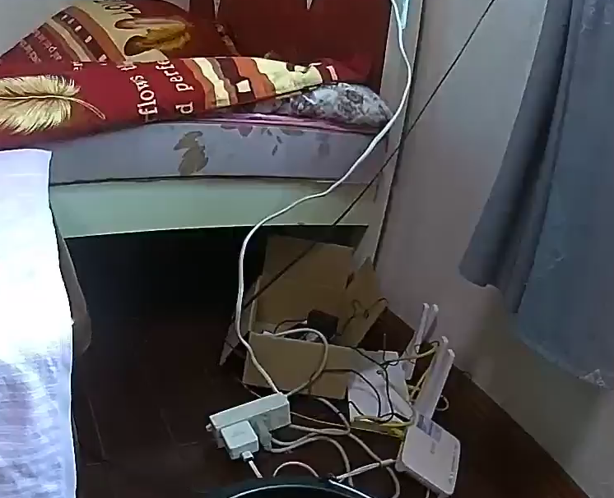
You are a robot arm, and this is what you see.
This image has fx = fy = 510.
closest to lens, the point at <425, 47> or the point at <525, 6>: The point at <525, 6>
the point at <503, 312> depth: 89.3 centimetres
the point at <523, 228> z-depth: 69.0 centimetres
